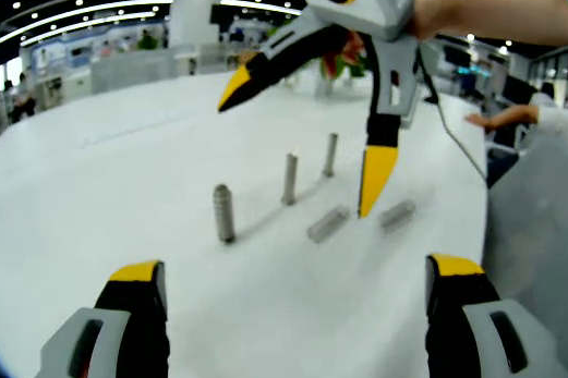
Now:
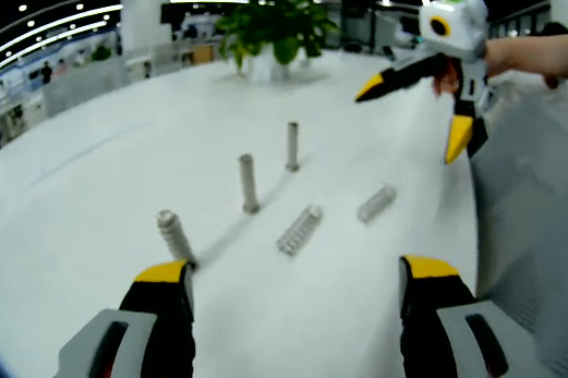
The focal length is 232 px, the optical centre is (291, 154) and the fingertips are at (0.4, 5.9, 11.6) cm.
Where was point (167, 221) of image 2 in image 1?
[221, 193]
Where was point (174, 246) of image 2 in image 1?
[222, 217]
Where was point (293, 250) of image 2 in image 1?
[320, 240]
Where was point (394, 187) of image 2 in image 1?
[414, 203]
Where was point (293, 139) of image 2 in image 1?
[332, 149]
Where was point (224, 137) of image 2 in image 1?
[267, 139]
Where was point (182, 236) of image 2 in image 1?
[230, 210]
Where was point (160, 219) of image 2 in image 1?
[215, 190]
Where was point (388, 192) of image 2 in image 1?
[408, 206]
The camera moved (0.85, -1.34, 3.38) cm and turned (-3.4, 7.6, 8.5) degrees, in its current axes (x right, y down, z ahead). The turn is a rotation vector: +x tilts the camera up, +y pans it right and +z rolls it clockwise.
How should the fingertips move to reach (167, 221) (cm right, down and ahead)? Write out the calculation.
In image 1: (221, 193)
Lens distortion: too large to triangulate
Depth by eye ≈ 12.3 cm
Right of the camera ≈ -7.6 cm
Down from the camera ≈ 4.1 cm
Offset = (right, down, depth) - fingertips = (-7.6, 4.1, 12.3) - (0.4, 5.9, 11.6) = (-8.0, -1.8, 0.7) cm
Between the fingers? no
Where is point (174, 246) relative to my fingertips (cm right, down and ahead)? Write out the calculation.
In image 1: (222, 217)
Lens distortion: too large to triangulate
Depth by eye ≈ 13.3 cm
Right of the camera ≈ -7.9 cm
Down from the camera ≈ 6.2 cm
Offset = (right, down, depth) - fingertips = (-7.9, 6.2, 13.3) - (0.4, 5.9, 11.6) = (-8.3, 0.3, 1.7) cm
Between the fingers? no
